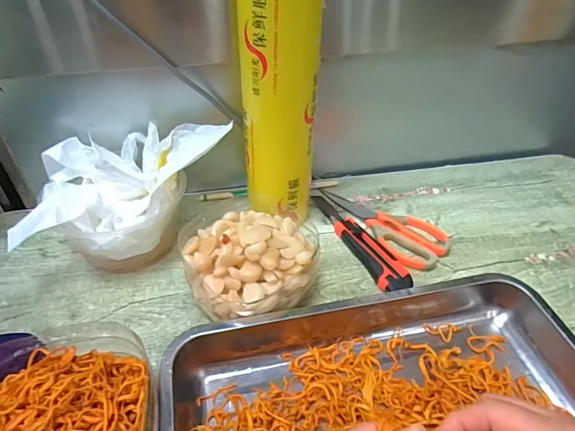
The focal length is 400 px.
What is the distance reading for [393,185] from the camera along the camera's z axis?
652 millimetres

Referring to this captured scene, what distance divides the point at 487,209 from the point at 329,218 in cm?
25.0

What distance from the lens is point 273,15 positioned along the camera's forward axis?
0.378m

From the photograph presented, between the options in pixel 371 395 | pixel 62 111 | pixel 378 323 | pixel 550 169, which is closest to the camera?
pixel 371 395

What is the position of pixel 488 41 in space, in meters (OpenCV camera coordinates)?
(1.021, -0.886, 2.042)

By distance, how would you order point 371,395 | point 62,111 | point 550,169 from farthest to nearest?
point 550,169
point 62,111
point 371,395

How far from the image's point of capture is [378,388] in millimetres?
383

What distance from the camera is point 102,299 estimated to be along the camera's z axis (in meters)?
0.466

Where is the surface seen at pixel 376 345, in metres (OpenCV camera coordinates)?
(0.093, 0.137, 0.420)

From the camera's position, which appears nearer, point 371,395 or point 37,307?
point 371,395

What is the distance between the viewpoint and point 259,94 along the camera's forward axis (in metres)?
0.435

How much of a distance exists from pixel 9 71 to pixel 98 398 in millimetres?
386

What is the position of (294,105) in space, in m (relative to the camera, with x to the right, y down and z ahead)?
(0.007, -0.124, 0.450)

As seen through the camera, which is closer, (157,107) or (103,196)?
(103,196)

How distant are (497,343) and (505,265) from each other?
13.7cm

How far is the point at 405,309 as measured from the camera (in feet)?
1.478

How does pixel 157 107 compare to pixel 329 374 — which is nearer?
pixel 329 374

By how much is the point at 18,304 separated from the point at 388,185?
0.537m

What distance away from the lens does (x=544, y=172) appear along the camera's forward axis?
2.274 feet

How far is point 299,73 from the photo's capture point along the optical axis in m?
0.430

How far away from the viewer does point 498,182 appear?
0.668 metres

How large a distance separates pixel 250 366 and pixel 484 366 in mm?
236

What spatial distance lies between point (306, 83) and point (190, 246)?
0.730 feet
